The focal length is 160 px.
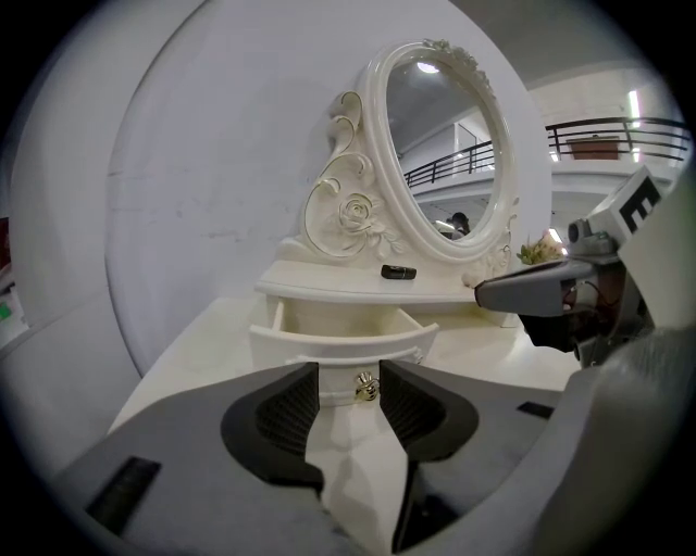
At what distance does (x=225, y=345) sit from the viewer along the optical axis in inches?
6.81

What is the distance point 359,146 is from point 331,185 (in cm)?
9.3

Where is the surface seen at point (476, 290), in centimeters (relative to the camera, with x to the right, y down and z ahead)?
(12.7, 1.2, 13.9)

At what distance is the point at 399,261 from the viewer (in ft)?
1.097

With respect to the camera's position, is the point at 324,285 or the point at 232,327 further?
the point at 232,327

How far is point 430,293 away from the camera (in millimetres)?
219

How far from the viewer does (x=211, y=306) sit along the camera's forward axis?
24.4 cm

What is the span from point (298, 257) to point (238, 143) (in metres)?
0.247

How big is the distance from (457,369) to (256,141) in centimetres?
51.5

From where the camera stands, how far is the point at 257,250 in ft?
0.918

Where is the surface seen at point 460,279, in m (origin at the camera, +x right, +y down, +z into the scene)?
(0.284, 0.003, 0.371)

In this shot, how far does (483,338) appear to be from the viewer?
301mm

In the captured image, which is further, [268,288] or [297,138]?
[297,138]

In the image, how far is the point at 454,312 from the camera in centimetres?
40.1

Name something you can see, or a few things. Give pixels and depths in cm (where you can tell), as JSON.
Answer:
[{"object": "gold knob", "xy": [367, 386]}, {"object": "drawer", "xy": [343, 345], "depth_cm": 10.0}]

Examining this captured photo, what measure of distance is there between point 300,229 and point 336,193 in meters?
0.086

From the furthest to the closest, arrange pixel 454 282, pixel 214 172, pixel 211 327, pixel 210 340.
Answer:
pixel 454 282, pixel 214 172, pixel 211 327, pixel 210 340

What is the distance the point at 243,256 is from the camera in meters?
0.276
